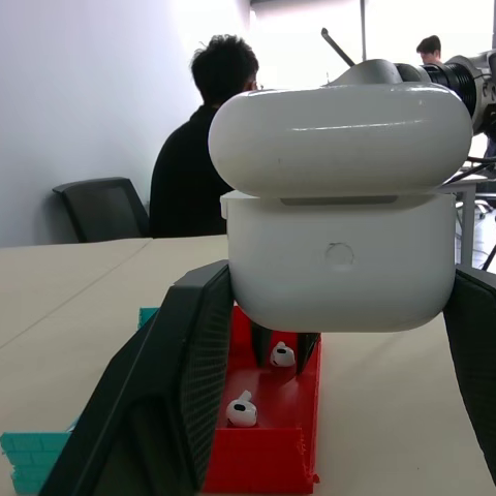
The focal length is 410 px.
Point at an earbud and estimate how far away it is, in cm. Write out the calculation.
Pixel: (242, 412)
Opposite edges: (227, 409), (256, 409)
Apparent size = 256 - 227 = 29 px
True size ≈ 1.8 cm
Depth = focal length · true size / apparent size = 410 · 1.8 / 29 = 25.4 cm
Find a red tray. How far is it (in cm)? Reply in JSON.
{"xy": [281, 469], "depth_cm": 18.9}
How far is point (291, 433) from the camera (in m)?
0.180
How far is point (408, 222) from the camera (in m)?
0.084
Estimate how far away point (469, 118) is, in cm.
7.9
